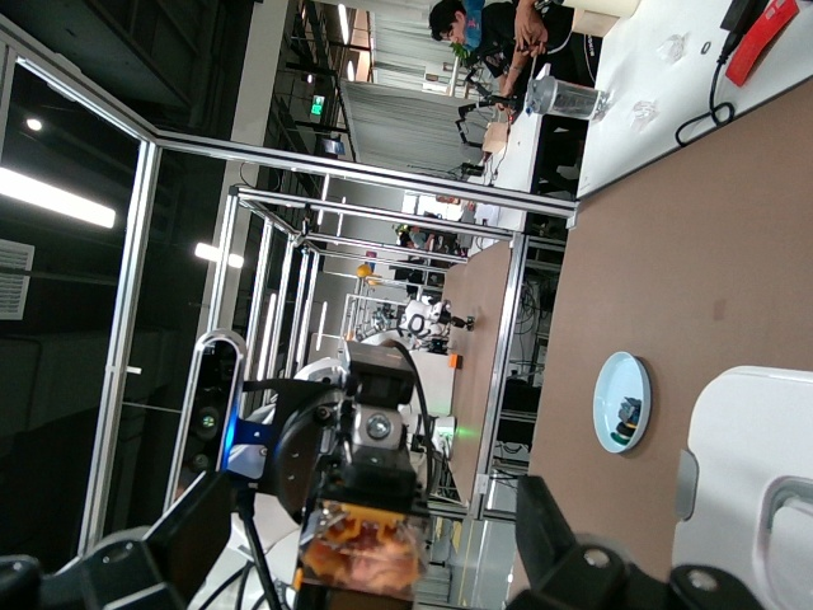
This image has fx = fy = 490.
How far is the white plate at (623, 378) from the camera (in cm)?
90.1
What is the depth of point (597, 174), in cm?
124.1
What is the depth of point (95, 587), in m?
0.096
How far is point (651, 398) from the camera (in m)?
0.833
